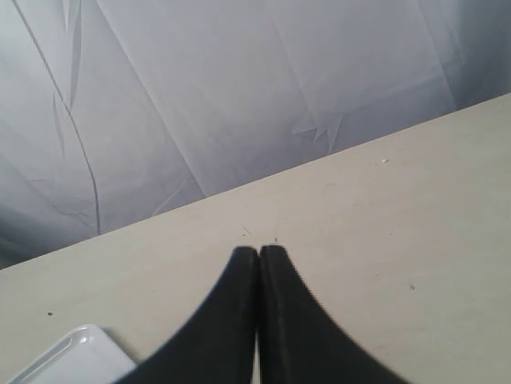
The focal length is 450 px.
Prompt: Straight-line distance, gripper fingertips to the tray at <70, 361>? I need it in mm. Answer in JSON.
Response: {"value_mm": 443}

